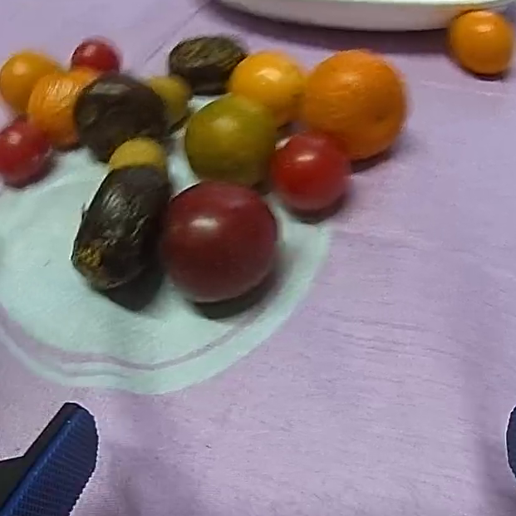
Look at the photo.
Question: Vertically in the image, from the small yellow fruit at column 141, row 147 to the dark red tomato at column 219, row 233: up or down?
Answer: down

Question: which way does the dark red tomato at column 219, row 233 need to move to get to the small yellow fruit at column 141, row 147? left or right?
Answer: left

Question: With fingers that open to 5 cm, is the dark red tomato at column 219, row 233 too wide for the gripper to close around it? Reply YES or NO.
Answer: NO

